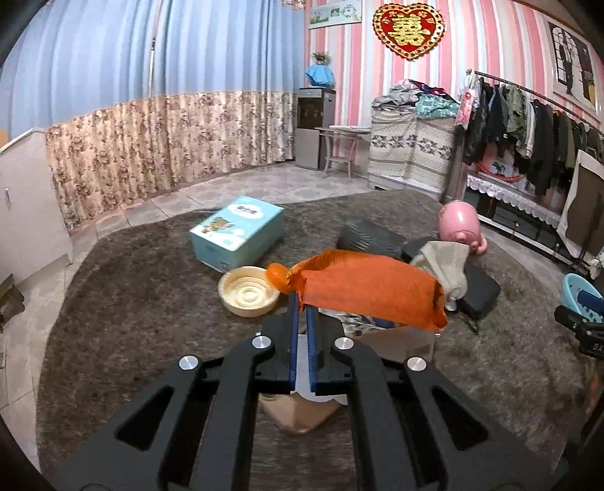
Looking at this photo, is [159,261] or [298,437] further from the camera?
[159,261]

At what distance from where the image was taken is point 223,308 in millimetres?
223

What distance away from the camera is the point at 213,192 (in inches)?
77.56

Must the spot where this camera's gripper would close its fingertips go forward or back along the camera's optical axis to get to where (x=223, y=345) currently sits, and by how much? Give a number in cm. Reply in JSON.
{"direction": "forward", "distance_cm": 5.5}

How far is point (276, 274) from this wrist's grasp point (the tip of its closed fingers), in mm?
108

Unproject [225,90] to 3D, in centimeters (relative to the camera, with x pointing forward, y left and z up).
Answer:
(193.6, 78.3, 154.1)

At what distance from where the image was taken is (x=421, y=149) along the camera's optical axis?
5.553 feet

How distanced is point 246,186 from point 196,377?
7.172 feet

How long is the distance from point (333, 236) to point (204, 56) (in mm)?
2373

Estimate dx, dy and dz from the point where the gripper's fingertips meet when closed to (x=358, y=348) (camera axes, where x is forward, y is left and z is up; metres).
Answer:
(-0.059, -0.019, -0.002)

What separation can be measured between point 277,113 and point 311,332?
9.461ft

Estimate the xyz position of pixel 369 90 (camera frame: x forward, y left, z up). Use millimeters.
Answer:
(2161, -763, 1694)

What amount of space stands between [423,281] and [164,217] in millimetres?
1789

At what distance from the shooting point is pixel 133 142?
4.870 feet

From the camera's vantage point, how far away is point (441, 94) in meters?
1.54

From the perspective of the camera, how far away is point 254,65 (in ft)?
6.54

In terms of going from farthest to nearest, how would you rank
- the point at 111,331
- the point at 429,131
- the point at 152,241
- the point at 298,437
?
1. the point at 429,131
2. the point at 152,241
3. the point at 111,331
4. the point at 298,437

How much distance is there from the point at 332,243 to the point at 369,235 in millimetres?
72

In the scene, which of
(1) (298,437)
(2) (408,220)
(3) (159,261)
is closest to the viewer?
(1) (298,437)

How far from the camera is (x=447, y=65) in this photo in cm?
147.1

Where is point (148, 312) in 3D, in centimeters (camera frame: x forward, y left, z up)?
(20.0, 16.2, -7.6)

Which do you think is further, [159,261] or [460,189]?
[460,189]

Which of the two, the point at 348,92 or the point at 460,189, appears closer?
the point at 460,189

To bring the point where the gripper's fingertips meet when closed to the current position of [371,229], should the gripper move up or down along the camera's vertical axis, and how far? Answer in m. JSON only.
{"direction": "up", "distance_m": 0.048}

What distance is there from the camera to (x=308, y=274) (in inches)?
5.41

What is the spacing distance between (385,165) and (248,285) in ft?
6.73

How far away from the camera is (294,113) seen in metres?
2.64
